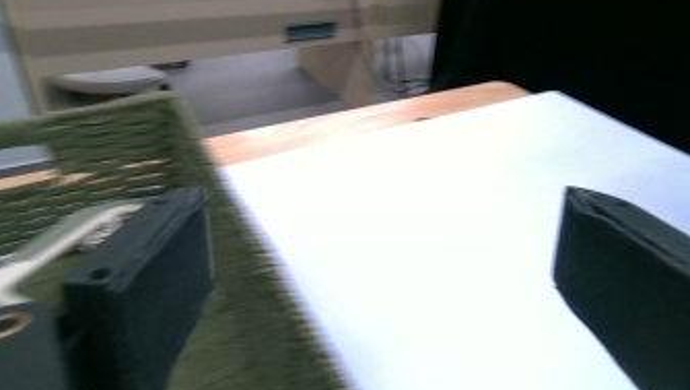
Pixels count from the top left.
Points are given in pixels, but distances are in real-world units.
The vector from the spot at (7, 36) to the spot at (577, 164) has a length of one hundred thirty-three centimetres.
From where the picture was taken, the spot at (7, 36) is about one hundred eleven centimetres away.
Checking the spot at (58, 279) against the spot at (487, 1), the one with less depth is the spot at (58, 279).
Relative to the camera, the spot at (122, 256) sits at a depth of seven centimetres.
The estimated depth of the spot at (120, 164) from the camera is thirty-three centimetres.
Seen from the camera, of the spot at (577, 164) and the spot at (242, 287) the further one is the spot at (577, 164).
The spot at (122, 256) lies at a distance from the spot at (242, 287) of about twenty centimetres.
